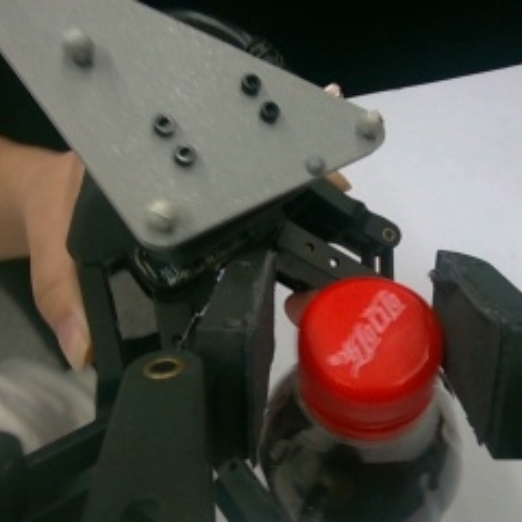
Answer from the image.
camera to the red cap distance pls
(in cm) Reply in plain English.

From the viewpoint of this photo, the red cap is 10.0 cm away.

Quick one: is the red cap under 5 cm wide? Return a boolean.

True

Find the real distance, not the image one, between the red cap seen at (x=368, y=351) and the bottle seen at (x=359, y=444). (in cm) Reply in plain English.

As the crow flies, the red cap seen at (x=368, y=351) to the bottle seen at (x=359, y=444) is 2.5 cm.

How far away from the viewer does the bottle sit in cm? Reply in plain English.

The camera sees the bottle at a depth of 10.9 cm.

